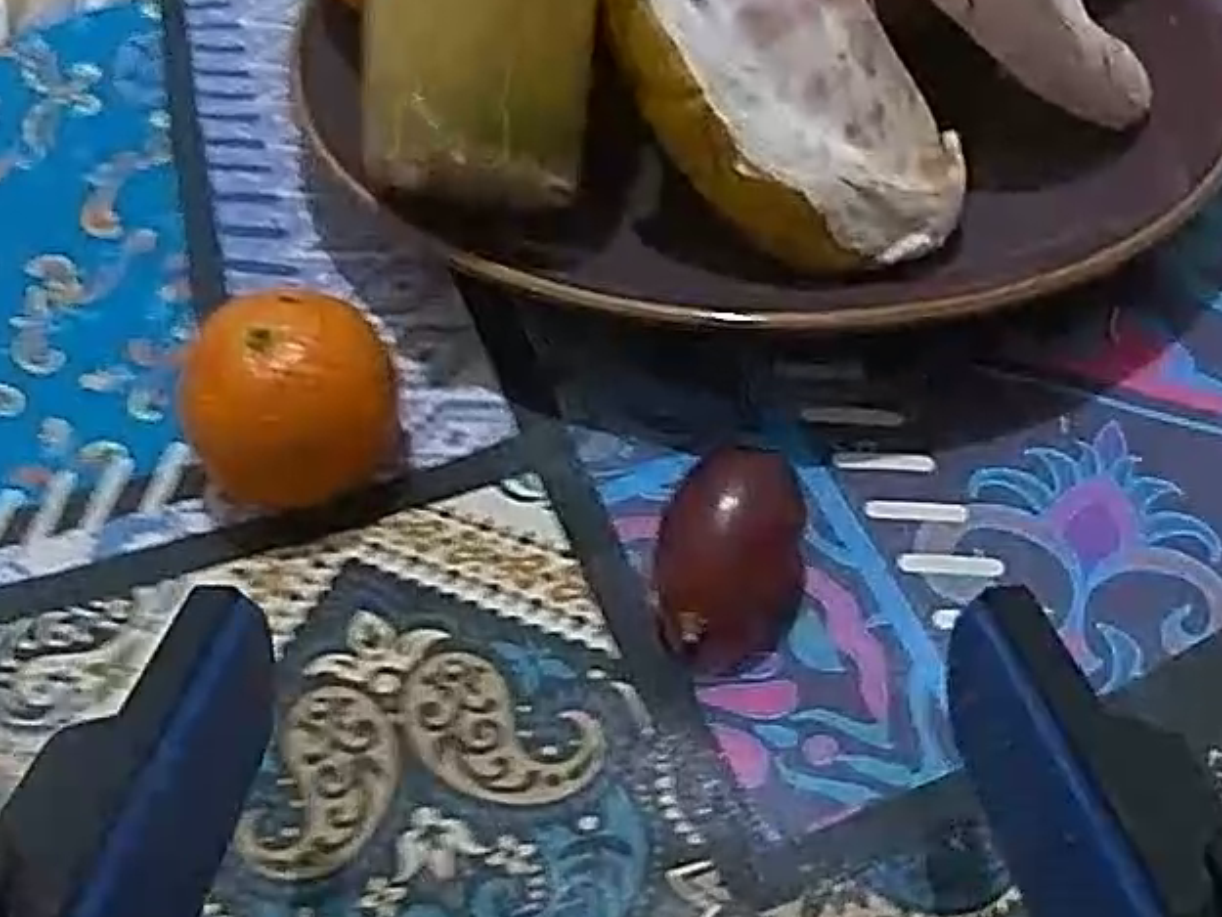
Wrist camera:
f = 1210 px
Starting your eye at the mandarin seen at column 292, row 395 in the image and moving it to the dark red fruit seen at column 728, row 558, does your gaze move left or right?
Right.
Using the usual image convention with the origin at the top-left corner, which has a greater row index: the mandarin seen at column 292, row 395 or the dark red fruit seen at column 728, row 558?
The dark red fruit.
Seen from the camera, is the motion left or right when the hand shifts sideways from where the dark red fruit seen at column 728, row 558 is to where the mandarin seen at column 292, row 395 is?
Left.
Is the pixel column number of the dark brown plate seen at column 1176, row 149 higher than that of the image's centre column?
Yes.
